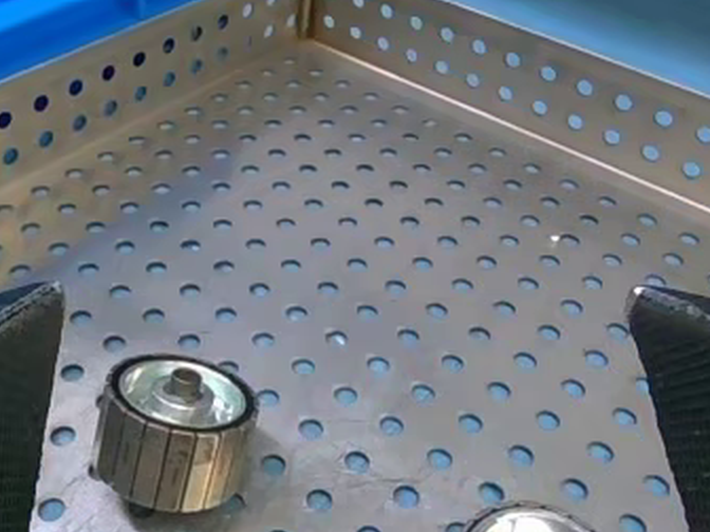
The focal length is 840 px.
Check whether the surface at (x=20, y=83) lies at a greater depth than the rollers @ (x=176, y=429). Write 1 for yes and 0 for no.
1
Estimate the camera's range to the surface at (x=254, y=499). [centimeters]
roughly 19.8 centimeters
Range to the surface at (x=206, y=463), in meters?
roughly 0.180 meters
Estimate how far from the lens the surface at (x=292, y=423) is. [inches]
roughly 8.5 inches
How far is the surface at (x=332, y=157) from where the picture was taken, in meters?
roughly 0.309 meters
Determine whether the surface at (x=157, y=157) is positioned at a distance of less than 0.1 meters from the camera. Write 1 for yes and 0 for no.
0
